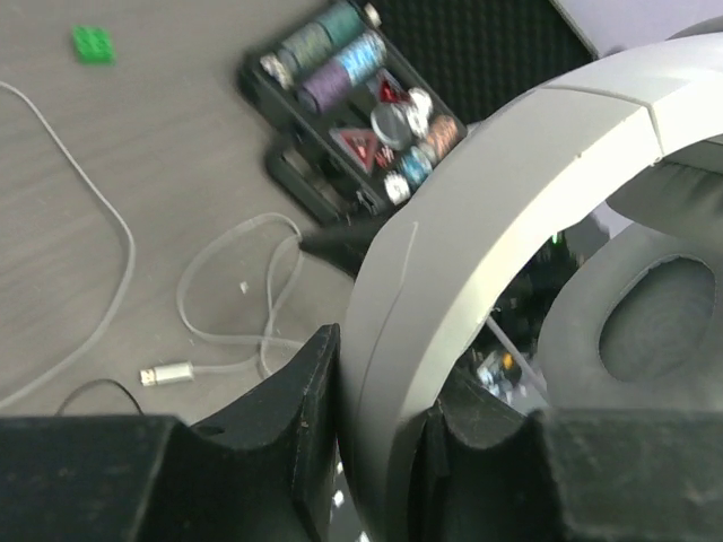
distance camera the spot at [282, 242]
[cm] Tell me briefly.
The depth of the spot at [282, 242] is 59.5 cm.

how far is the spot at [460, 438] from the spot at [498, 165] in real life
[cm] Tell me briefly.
Measured in 3D, the distance from the spot at [498, 165] to the spot at [460, 438] is 5.0 cm.

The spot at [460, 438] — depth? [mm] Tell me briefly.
In camera coordinates, the spot at [460, 438] has a depth of 61 mm.

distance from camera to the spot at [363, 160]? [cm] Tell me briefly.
From the viewpoint of this photo, the spot at [363, 160] is 62.7 cm away.

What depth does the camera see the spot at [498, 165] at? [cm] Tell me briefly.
The distance from the camera to the spot at [498, 165] is 8.8 cm.

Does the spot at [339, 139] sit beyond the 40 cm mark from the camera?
yep

